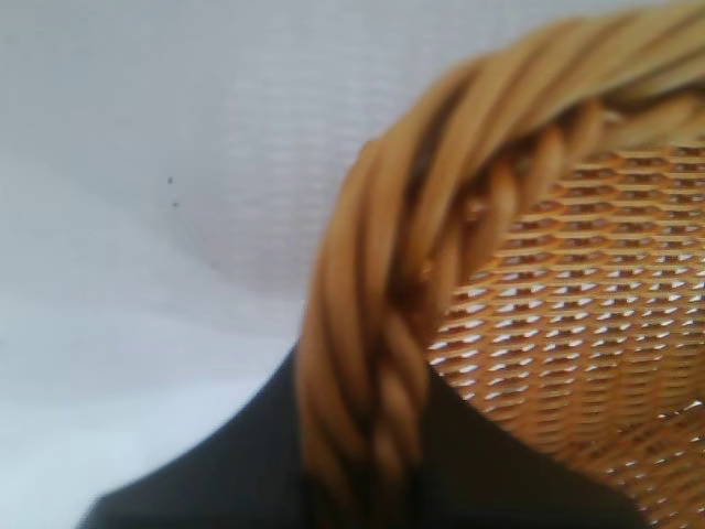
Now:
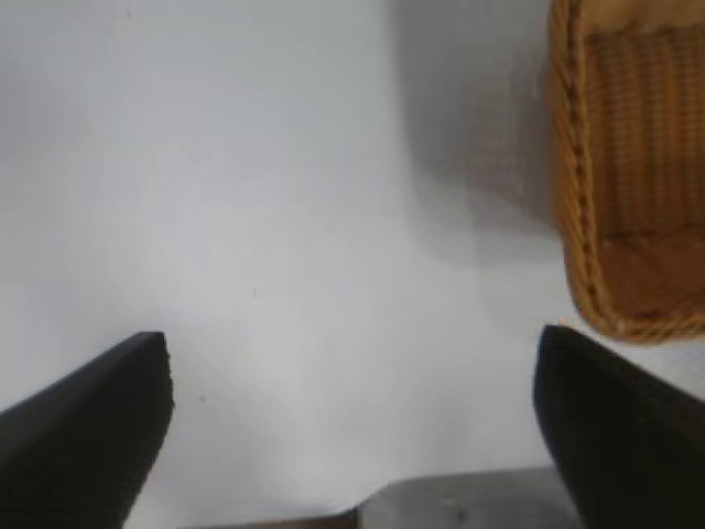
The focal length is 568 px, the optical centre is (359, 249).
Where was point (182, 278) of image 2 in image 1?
out of view
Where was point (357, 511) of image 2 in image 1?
out of view
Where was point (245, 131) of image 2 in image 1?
out of view
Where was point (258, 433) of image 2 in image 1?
out of view
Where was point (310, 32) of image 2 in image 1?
out of view
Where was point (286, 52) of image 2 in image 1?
out of view
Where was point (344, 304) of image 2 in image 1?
out of view
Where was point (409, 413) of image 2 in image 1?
out of view
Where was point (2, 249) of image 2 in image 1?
out of view
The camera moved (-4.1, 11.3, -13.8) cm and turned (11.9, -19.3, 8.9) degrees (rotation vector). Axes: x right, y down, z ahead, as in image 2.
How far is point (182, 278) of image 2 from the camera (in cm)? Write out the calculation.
In image 1: out of view, so can't triangulate
Depth by eye ≈ 34.8 cm
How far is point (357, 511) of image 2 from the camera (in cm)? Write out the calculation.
In image 1: out of view, so can't triangulate
Depth by eye ≈ 38.5 cm
